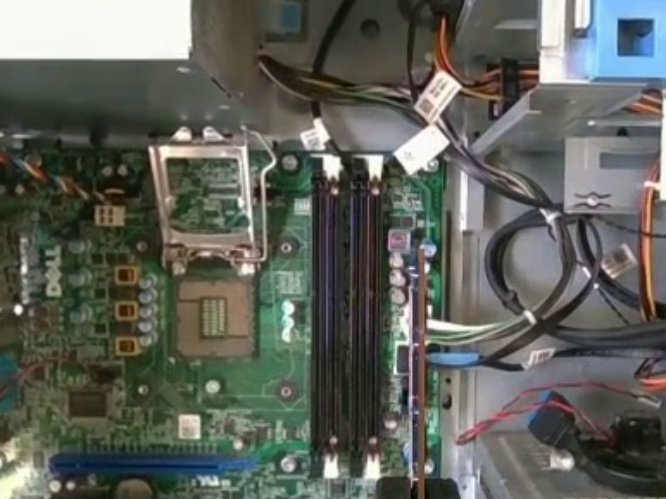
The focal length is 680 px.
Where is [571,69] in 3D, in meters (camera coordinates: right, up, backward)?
(0.071, 0.053, -0.202)

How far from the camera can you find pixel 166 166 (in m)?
0.336

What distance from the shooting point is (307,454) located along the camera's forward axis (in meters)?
0.356

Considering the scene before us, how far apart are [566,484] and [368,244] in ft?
0.479

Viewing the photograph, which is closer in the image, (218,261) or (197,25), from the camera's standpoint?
(197,25)

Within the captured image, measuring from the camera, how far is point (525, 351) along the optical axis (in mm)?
351

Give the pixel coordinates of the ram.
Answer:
(416, 353)

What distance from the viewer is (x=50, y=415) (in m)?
0.362

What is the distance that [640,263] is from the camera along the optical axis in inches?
11.59

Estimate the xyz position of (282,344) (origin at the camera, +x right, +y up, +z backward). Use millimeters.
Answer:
(-26, -50, -354)

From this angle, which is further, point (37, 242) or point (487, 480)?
point (37, 242)

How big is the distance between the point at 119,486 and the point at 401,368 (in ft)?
0.524

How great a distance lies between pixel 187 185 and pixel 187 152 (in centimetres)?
2.8

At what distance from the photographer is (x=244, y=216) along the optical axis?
13.84 inches

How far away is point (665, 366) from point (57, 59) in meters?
0.302

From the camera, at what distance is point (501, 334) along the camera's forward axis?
0.969ft

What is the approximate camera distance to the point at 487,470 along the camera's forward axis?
32.5 cm

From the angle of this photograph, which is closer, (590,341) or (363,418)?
(590,341)
